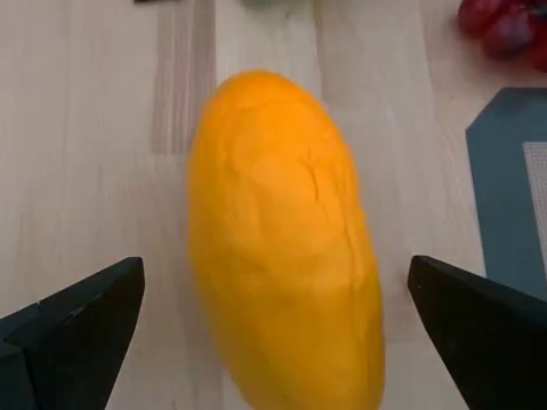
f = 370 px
Q: right of the claw: the grey tray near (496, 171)?
A: Yep
Q: Across and up/down, how far is the orange-yellow mango from where the TCP is pointing in m? Digits only. Positive means right and up.
A: 0.000, 0.017
Q: What advance is still needed to bring the fingertips level with the grey tray in m? Digits only.
A: 0.054
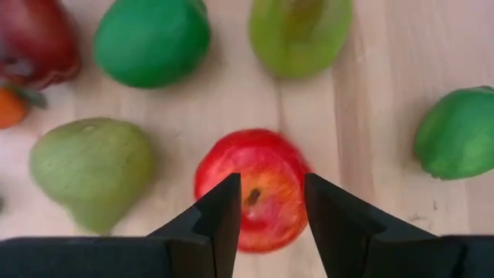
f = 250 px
Q: Across and up/down, how far is the red apple from where the TCP is pointing in m? Digits only. Count right and up as positive.
A: -0.008, -0.017
Q: What advance is still needed to bring the fingertips level with the red apple in m? Digits only.
A: 0.027
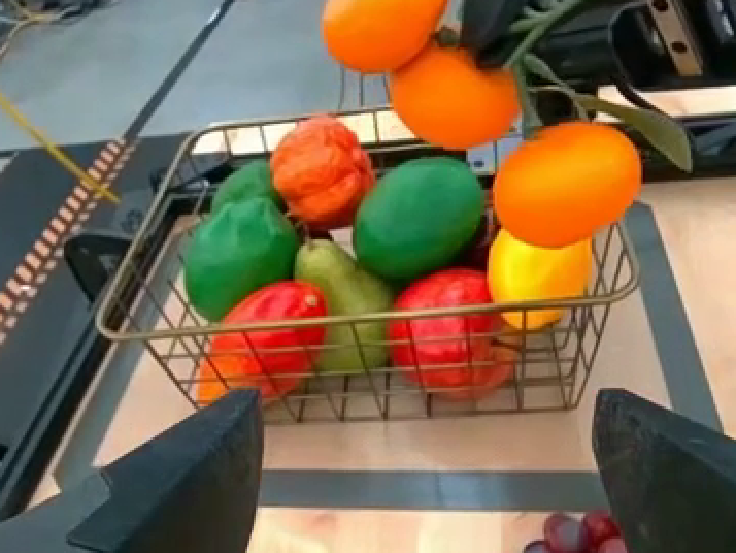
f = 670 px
Q: What advance is still needed to bring the fingertips level with the basket near (382, 407) in m? Digits only.
A: 0.285
